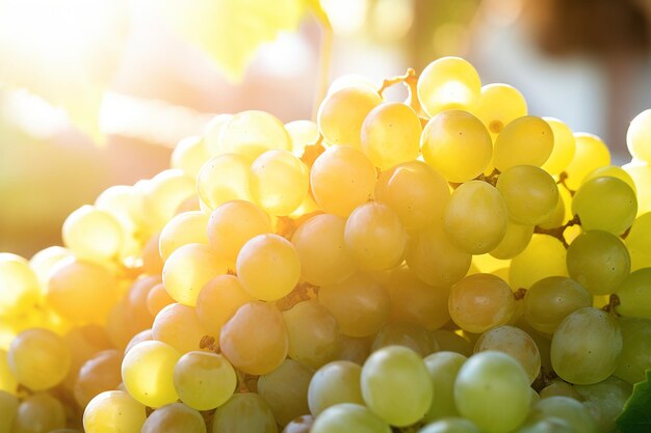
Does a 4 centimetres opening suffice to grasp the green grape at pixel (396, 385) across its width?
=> yep
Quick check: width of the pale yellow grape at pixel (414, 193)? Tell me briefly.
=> Roughly 1.7 centimetres.
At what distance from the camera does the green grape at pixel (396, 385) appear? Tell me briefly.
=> It's roughly 25.0 centimetres from the lens.
